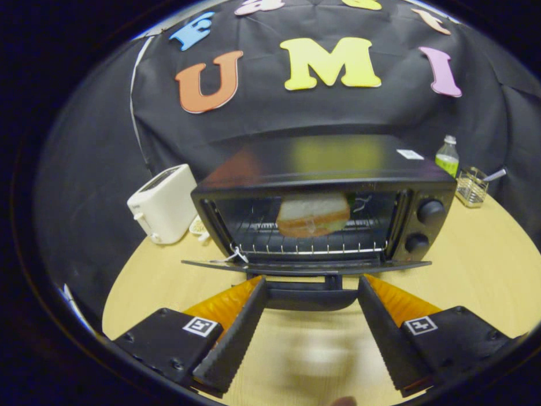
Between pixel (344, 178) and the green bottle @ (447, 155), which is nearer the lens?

Pixel (344, 178).

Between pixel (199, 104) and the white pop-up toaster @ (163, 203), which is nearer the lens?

The white pop-up toaster @ (163, 203).

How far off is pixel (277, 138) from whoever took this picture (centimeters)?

It's 66.5 centimeters away.

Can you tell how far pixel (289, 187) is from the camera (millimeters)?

It's about 191 millimeters away.

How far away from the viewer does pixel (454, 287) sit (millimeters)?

It's about 151 millimeters away.

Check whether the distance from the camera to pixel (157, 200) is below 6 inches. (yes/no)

no

